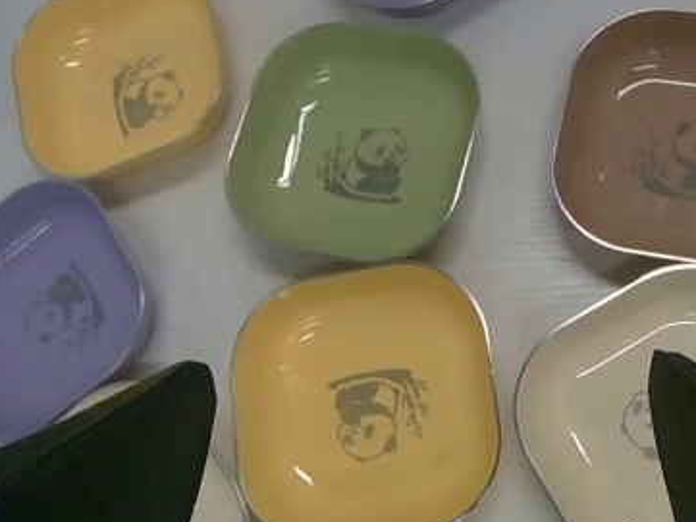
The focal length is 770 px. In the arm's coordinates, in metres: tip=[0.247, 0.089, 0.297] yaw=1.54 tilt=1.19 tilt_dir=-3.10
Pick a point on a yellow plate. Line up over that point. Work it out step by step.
Yellow plate: at (361, 366)
Going straight down, the gripper lands at: (552, 466)
Offset right in the picture ≈ -0.106 m
Offset up in the picture ≈ 0.058 m
Picture right, in the arm's axes = (cos(yaw), sin(yaw)) = (cos(1.54), sin(1.54)) = (0.031, 1.000)
Picture up, in the arm's axes = (-sin(yaw), cos(yaw)) = (-1.000, 0.031)
Move = offset right × picture right + offset up × picture up = -0.106 × (0.031, 1.000) + 0.058 × (-1.000, 0.031) = (-0.061, -0.104) m
Goal = tip + move = (0.247, 0.089) + (-0.061, -0.104) = (0.186, -0.015) m
Length of the move = √((-0.061)² + (-0.104)²) = 0.121 m
Lined up to begin with (within 0.02 m)? 0.121 ≥ 0.02, so no
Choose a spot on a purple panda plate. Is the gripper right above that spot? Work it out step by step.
Purple panda plate: at (31, 303)
Going straight down, the gripper lands at: (552, 466)
Offset right in the picture ≈ -0.329 m
Offset up in the picture ≈ 0.109 m
Picture right, in the arm's axes = (cos(yaw), sin(yaw)) = (cos(1.54), sin(1.54)) = (0.031, 1.000)
Picture up, in the arm's axes = (-sin(yaw), cos(yaw)) = (-1.000, 0.031)
Move = offset right × picture right + offset up × picture up = -0.329 × (0.031, 1.000) + 0.109 × (-1.000, 0.031) = (-0.119, -0.326) m
Goal = tip + move = (0.247, 0.089) + (-0.119, -0.326) = (0.128, -0.237) m
Length of the move = √((-0.119)² + (-0.326)²) = 0.347 m
Lined up (within 0.02 m)? 0.347 ≥ 0.02, so no
